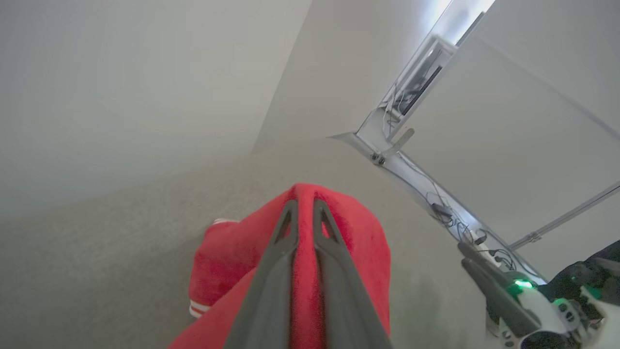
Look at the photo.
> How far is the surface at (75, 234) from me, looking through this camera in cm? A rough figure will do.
It's roughly 21 centimetres from the lens.
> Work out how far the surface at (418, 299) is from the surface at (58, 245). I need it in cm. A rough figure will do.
Around 47 centimetres, point to point.
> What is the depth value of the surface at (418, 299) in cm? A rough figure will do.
39 centimetres or so.
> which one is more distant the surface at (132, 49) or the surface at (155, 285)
It's the surface at (132, 49).
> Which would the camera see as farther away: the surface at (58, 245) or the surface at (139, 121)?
The surface at (139, 121), by depth.
